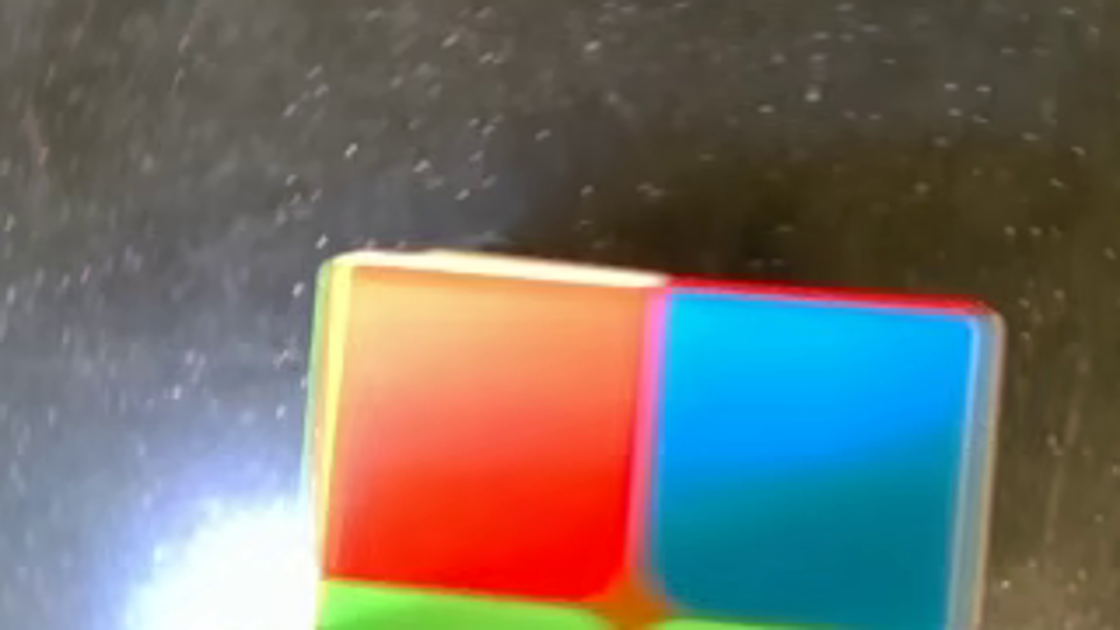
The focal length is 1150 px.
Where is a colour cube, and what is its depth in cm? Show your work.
Location: (652, 470)
Edge pixels: (322, 572), (971, 629)
Apparent size = sqrt((971 - 322)^2 + (629 - 572)^2) = 651 px
Physical size ≈ 4.7 cm
Distance from the camera = focal length * physical size / apparent size = 1150 * 4.7 / 651 = 8.3 cm
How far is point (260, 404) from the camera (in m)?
0.138
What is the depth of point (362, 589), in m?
0.084
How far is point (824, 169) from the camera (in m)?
0.133
